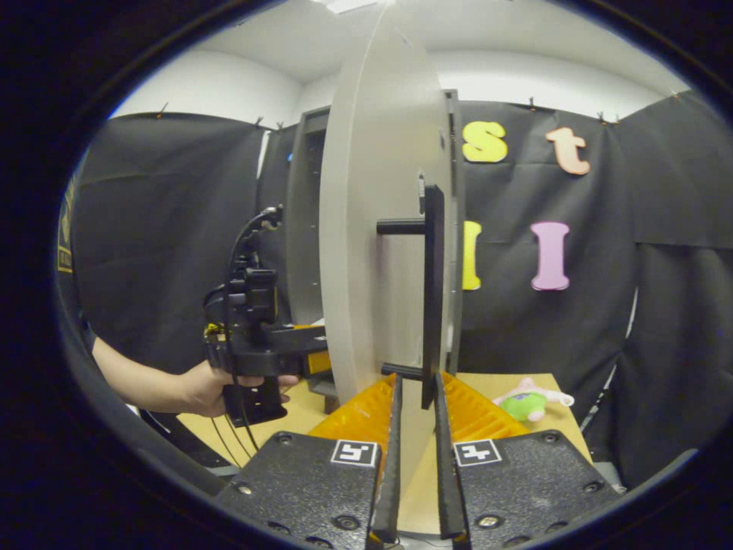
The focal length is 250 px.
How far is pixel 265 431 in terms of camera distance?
45.4cm

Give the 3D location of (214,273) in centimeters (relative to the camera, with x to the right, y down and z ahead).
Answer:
(-60.4, -0.9, 83.5)

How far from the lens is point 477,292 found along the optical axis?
0.67 meters

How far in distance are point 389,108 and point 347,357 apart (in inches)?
7.43

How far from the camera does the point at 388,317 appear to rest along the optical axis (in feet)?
0.53

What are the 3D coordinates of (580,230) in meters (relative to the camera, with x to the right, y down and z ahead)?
(0.648, -0.168, 0.531)

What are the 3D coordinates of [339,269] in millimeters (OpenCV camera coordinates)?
(-13, -3, 120)

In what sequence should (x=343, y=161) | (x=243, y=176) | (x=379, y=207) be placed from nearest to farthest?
1. (x=343, y=161)
2. (x=379, y=207)
3. (x=243, y=176)

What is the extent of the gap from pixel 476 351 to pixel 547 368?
10.60 inches

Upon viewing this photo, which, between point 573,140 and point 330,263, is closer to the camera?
point 330,263

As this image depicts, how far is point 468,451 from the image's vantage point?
5.5 cm

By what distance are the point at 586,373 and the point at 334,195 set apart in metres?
0.97

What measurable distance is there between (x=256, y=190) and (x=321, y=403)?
0.91 metres

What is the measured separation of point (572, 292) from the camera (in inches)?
21.64

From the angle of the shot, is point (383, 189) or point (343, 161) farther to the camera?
point (383, 189)

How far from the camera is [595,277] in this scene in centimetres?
51.3

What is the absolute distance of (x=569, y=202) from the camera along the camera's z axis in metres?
0.55

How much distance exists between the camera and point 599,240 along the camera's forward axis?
1.647 ft

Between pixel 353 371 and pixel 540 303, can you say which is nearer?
pixel 353 371

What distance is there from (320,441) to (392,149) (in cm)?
18.7

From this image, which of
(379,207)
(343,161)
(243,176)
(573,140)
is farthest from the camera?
(243,176)

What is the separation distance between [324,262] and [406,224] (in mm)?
49

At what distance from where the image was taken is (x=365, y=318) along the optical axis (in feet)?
0.44
